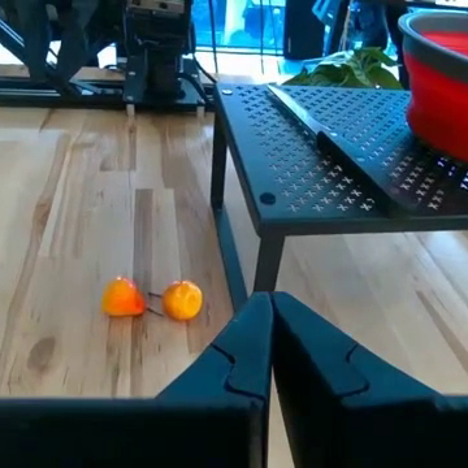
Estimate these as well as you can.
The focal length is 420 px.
Where would you grab the black perforated stand at <310, 199>, its right or left side, to pull it in toward the middle of the image?
=> left
If this photo were printed and then turned round through a half circle, which side would the black perforated stand at <310, 199> be on, left or right?
=> left
